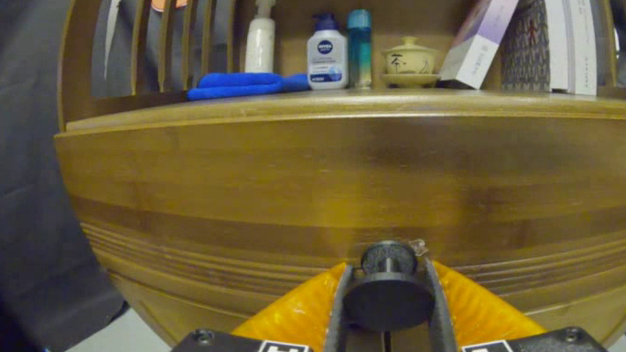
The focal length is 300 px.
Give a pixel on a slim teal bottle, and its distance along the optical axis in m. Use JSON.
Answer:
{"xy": [359, 47], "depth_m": 0.402}

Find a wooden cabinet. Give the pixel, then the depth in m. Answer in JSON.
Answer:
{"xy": [385, 184], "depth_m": 0.125}

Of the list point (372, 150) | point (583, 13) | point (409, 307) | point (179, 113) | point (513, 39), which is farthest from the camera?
point (513, 39)

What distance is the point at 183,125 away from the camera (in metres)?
0.140

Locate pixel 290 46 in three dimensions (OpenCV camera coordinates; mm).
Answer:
(-50, -245, 454)

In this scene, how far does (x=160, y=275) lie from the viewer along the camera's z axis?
7.65 inches

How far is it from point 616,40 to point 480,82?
191mm

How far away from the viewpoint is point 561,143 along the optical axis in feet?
0.318

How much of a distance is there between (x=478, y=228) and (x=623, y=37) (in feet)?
1.024

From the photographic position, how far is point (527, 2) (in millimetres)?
239

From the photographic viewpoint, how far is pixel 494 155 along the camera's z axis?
0.108 metres

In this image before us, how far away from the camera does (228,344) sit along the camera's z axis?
7.5 centimetres

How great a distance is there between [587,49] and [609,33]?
0.041 metres

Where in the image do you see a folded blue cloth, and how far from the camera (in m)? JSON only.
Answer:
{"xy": [243, 84], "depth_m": 0.347}

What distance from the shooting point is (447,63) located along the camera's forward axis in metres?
0.362

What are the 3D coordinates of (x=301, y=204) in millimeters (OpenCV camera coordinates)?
(-6, 15, 139)

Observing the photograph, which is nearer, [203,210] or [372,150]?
[372,150]

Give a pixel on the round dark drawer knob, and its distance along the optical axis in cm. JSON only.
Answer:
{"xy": [388, 294], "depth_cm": 10.0}

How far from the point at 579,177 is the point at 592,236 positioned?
1.97 inches

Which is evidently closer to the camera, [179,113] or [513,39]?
[179,113]

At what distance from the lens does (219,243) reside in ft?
0.532

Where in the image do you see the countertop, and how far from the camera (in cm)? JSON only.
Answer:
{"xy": [385, 103], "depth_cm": 11.6}

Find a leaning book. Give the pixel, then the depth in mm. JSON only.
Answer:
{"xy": [488, 20], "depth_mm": 230}
